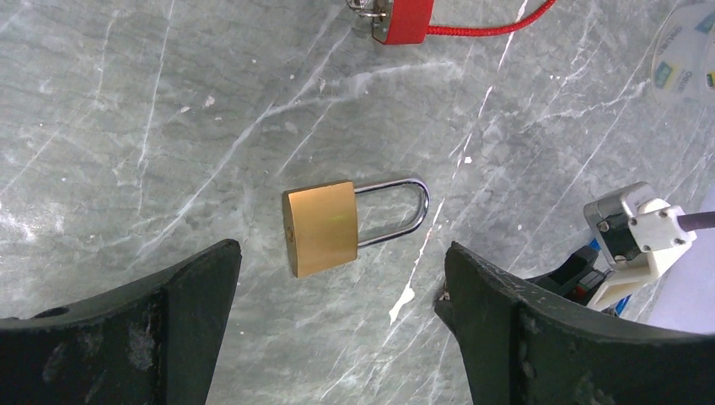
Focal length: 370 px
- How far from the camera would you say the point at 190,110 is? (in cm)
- 19.1 cm
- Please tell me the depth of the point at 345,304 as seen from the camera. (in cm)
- 27.8 cm
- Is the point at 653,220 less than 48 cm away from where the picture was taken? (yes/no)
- Yes
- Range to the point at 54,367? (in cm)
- 5.7 cm
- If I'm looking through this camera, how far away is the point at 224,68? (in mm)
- 194 mm
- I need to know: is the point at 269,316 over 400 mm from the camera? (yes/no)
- No
